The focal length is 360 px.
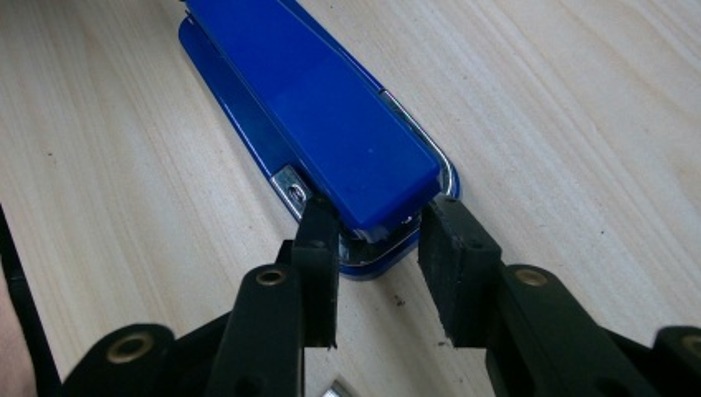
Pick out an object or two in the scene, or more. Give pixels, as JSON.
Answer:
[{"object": "stapler", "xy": [331, 106]}]

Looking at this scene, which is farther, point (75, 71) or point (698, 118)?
point (75, 71)

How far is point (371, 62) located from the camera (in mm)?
149

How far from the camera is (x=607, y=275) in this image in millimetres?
123

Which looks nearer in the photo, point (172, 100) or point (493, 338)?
point (493, 338)

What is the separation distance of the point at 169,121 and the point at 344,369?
12.5 centimetres

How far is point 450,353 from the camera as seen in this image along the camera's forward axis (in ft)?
0.41

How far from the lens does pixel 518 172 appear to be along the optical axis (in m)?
0.13

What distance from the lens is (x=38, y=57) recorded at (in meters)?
0.17

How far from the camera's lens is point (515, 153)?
135mm

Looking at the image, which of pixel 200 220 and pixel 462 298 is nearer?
pixel 462 298

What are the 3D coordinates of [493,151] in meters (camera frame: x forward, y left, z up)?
(0.136, -0.054, 0.018)

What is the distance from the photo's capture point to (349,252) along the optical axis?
107 millimetres

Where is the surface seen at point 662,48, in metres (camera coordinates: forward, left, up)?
(0.135, -0.118, 0.056)

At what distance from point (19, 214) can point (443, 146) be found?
0.606 feet

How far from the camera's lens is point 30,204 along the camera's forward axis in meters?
0.16

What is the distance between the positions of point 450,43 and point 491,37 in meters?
0.02

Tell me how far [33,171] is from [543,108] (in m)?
0.22
